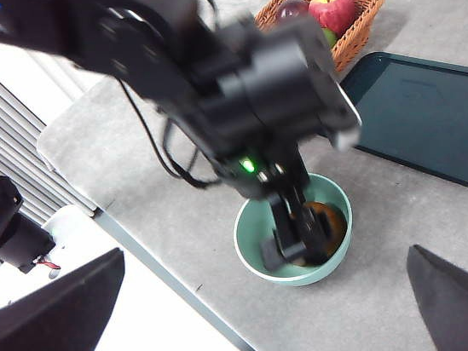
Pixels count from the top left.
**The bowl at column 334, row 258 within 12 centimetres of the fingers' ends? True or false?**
False.

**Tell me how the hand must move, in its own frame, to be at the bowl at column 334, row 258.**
Right by 6.1 centimetres, down by 12.9 centimetres, forward by 18.5 centimetres.

